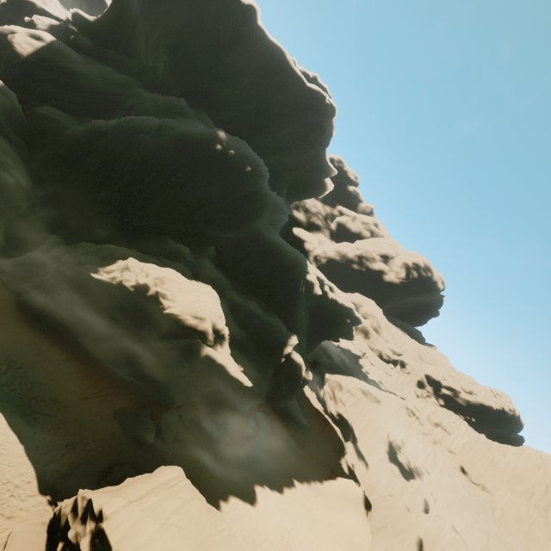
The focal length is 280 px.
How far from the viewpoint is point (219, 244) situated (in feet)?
122

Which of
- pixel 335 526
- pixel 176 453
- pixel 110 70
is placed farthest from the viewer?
pixel 110 70

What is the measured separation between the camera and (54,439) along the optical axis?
56.7 ft

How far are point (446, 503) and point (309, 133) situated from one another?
5799cm

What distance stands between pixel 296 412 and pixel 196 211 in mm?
31969

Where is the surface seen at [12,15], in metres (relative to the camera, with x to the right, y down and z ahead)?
(-41.02, -40.62, 42.97)

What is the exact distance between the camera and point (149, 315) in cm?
2064

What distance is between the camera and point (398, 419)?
154 ft

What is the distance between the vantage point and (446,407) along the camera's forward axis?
5822cm

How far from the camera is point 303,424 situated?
41406 millimetres

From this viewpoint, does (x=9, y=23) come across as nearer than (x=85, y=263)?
No

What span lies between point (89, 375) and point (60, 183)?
70.4 feet

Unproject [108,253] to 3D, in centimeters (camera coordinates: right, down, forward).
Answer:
(-1430, -188, 2364)

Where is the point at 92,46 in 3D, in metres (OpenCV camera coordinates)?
(-28.87, -36.07, 43.47)

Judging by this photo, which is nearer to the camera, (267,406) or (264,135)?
(267,406)

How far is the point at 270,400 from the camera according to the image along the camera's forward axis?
37531 millimetres

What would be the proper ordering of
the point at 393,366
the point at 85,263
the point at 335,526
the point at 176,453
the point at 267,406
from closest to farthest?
the point at 85,263 → the point at 176,453 → the point at 335,526 → the point at 267,406 → the point at 393,366

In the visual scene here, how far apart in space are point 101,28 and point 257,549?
71.2 meters

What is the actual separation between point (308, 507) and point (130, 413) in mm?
23572

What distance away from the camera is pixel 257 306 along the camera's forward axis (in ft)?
118

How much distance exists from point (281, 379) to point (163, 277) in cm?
2054

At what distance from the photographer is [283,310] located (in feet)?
133

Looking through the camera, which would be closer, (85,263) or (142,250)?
(85,263)
